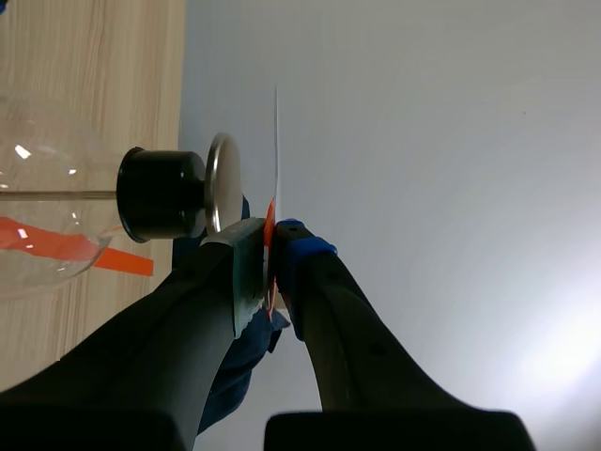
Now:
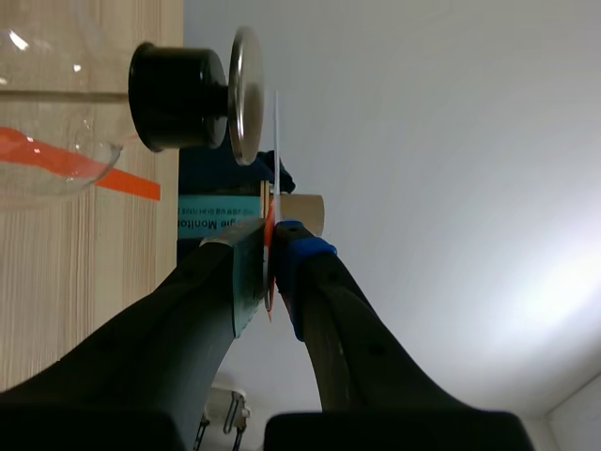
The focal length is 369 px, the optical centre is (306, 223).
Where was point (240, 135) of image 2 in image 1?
[217, 225]
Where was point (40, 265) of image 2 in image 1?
[25, 355]
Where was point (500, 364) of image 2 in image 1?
hidden
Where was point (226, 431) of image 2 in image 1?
out of view
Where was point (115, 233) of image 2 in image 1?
[105, 318]
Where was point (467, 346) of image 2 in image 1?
hidden
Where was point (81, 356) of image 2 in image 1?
on the gripper
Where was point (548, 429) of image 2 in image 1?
out of view
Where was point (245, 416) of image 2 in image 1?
out of view
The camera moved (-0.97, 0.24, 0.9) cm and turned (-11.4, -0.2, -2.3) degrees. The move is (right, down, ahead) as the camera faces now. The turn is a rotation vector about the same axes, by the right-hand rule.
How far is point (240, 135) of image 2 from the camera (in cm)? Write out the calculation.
In image 1: (217, 225)
Lens distortion: small
With the camera's turn undone = (217, 225) rotated by (11.4, 0.2, 2.3) degrees = (218, 147)
Parallax in x = 218 - 240 = -22 px
Pixels from centre = 218 - 306 = -88 px
Depth = (focal length · move right - pixels from centre · move ahead) / parallax = (369 · (-0.97) - (-88) · 0.9) / (-22) = (-357.93 - (-79.2)) / (-22) = -278.73 / (-22) = 12.7 cm
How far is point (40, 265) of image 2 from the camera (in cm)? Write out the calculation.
In image 1: (25, 355)
Lens distortion: small
With the camera's turn undone = (25, 355) rotated by (11.4, 0.2, 2.3) degrees = (36, 266)
Parallax in x = 36 - 40 = -4 px, too small to triangulate
Estimated depth ≈ 23.8 cm
